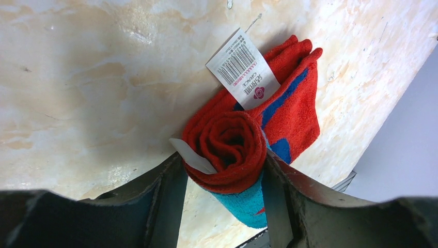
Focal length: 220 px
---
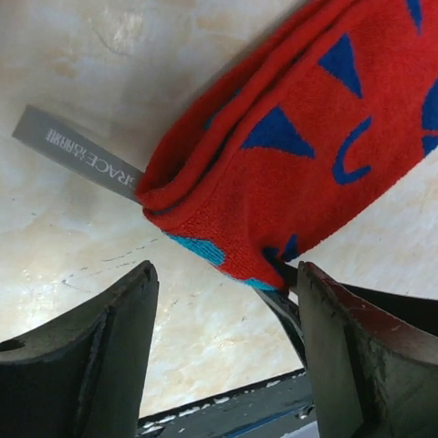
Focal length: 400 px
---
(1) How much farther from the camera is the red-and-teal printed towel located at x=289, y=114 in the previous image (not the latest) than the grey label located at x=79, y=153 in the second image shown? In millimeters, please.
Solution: 36
